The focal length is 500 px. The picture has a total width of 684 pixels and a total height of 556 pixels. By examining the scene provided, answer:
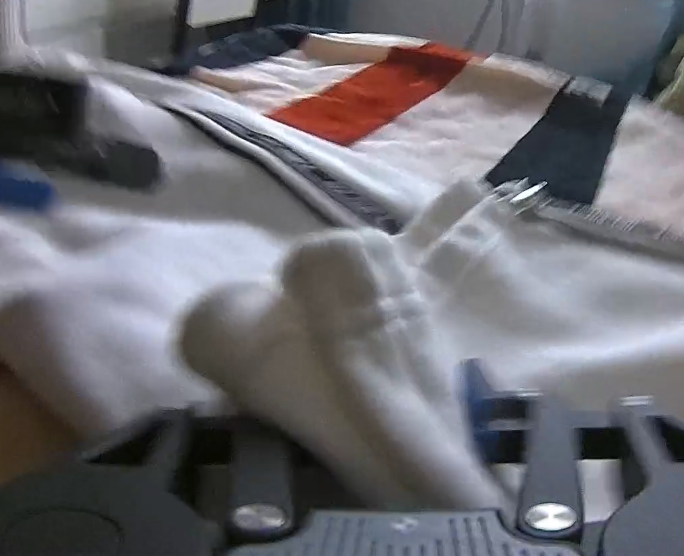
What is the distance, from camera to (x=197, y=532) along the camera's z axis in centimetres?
5.6

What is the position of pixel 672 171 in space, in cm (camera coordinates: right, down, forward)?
(35.3, -11.4, 44.4)

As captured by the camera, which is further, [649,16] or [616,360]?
[649,16]

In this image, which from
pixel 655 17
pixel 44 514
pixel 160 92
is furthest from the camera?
pixel 655 17

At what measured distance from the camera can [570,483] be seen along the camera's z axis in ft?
0.203

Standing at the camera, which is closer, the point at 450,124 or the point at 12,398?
the point at 12,398

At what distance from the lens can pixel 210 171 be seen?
0.293 m

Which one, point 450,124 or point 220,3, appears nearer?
point 450,124

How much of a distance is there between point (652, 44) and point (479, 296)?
1.579m

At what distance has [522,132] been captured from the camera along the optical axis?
49.0 cm

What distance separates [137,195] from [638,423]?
0.886ft

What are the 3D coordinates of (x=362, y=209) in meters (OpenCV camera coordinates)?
(0.011, -0.040, 0.288)

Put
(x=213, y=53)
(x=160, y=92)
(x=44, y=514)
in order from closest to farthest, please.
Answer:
(x=44, y=514), (x=160, y=92), (x=213, y=53)

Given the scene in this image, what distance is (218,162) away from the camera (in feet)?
0.980

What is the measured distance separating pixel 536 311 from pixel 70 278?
20.5 centimetres

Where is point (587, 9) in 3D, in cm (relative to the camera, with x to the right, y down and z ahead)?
(77.3, -87.7, 131.5)

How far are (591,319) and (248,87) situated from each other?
41.0cm

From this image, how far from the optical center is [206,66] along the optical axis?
51.7 centimetres

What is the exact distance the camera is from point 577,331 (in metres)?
0.200

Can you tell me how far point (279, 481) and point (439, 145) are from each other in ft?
1.368

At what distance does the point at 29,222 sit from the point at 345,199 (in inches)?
7.33

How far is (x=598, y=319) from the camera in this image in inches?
8.13

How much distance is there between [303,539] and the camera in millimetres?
56
